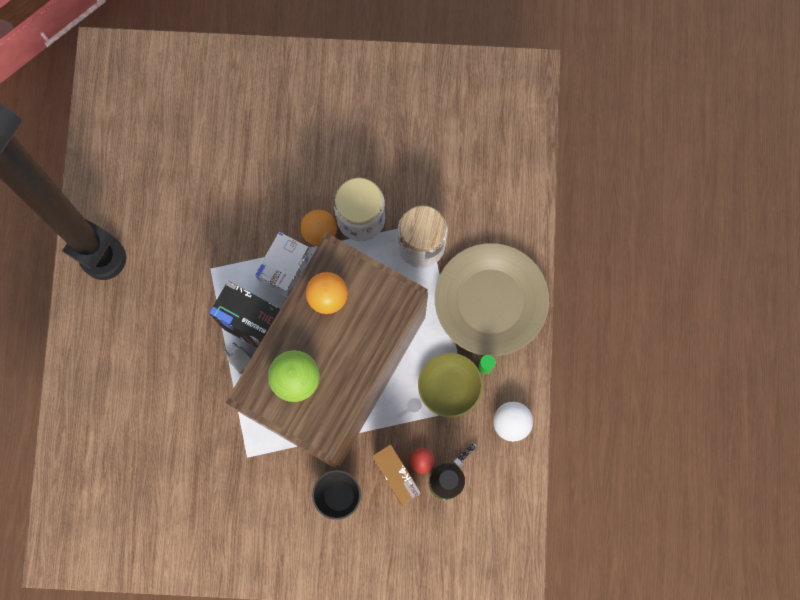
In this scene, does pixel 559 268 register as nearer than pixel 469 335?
No

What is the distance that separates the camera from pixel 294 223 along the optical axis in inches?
85.77

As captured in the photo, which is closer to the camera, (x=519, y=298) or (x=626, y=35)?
(x=519, y=298)

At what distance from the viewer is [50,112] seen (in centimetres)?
300.7

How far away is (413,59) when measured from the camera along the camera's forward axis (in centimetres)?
223.3

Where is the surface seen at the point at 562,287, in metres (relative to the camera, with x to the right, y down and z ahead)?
(0.387, -0.030, 2.928)

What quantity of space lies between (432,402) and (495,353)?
13.7 centimetres

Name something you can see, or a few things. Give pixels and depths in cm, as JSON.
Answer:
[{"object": "bowl", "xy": [450, 385], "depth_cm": 212.2}, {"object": "ball", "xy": [513, 421], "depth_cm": 204.9}]

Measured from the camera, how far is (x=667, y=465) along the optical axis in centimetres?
285.2

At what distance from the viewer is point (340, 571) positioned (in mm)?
2071

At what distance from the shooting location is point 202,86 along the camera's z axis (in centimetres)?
222.4

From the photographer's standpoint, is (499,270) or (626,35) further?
(626,35)

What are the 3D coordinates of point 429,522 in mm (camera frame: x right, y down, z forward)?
(50, 378, 2085)

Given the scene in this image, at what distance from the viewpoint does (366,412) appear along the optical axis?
6.618 ft

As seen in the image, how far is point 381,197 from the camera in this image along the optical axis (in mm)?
2057

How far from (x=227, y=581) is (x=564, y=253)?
125.5 centimetres

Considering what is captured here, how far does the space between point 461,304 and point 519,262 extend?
125 millimetres

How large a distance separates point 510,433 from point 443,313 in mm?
240
